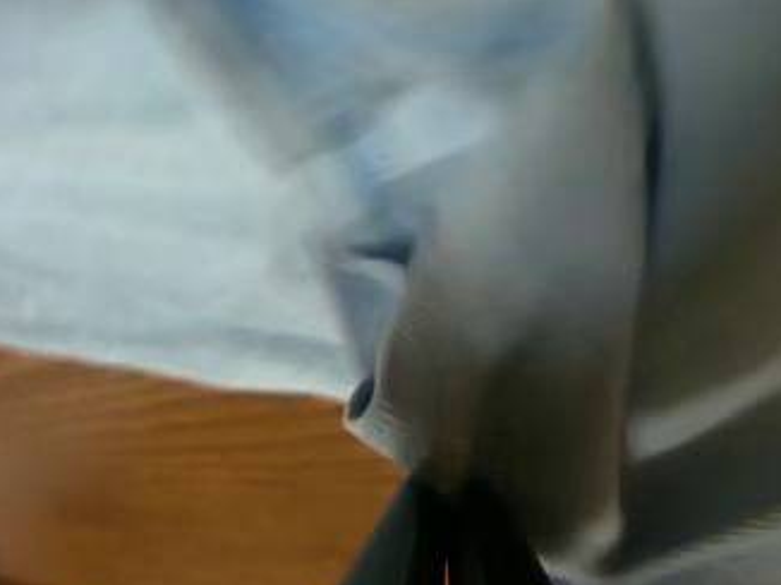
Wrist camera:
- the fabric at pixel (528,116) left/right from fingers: right 1.4 cm
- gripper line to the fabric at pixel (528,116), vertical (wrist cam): up 3.5 cm
